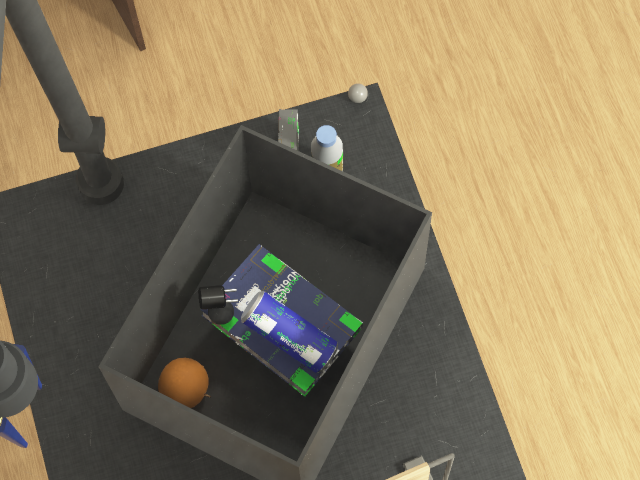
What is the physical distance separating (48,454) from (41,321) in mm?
206

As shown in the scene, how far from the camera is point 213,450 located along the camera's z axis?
6.646 ft

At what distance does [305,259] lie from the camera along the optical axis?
2176mm

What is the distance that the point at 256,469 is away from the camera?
1.994 metres

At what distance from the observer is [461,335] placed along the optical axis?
212.9 centimetres

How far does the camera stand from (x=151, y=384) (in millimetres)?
2106

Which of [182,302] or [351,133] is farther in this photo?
[351,133]

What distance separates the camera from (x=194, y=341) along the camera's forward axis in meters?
2.130

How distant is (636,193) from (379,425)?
1.229 metres

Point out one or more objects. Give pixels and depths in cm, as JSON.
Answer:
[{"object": "can", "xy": [289, 332], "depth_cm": 195.2}, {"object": "charger", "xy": [214, 297], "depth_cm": 198.0}]

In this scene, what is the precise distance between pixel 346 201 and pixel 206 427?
0.397m

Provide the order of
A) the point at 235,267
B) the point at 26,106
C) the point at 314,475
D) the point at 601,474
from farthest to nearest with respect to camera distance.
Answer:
the point at 26,106 > the point at 601,474 > the point at 235,267 > the point at 314,475

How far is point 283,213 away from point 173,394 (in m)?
0.348

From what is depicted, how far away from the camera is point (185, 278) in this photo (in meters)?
2.080

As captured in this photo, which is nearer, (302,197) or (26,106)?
(302,197)

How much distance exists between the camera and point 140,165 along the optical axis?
2243 mm

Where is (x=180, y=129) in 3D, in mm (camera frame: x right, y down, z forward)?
(-310, -245, 3164)

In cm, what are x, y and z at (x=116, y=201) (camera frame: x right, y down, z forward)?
(-31.7, -6.0, 222.1)
